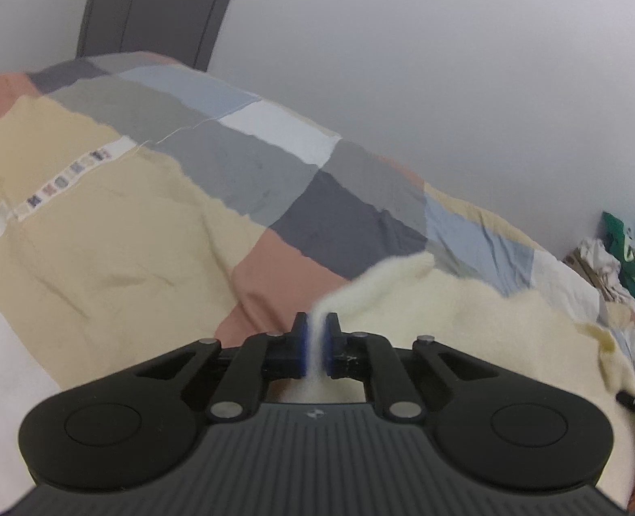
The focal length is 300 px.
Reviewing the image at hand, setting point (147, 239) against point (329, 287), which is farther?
point (329, 287)

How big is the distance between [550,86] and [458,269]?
2.829 feet

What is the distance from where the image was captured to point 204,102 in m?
0.43

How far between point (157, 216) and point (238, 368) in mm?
199

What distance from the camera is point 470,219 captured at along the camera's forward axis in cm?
50.1

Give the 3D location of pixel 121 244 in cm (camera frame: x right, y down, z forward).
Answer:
(-14.8, -1.0, 19.7)

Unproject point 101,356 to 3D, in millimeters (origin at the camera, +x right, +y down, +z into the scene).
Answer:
(-124, 58, 136)

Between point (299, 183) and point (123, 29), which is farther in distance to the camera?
point (123, 29)

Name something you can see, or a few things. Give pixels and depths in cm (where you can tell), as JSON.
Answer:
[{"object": "patchwork quilt", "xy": [155, 246], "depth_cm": 21.0}, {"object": "cream sweater", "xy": [459, 311]}]

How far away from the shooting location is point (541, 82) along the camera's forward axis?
66.0 centimetres

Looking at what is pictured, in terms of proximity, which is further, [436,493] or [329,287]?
[329,287]

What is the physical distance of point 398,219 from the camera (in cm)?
39.3

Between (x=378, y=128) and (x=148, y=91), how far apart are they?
0.73m

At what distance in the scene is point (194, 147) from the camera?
328 millimetres

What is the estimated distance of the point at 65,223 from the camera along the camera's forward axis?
0.18m

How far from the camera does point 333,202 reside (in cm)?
35.6

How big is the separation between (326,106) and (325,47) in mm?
205

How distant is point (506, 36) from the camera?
61.5 cm
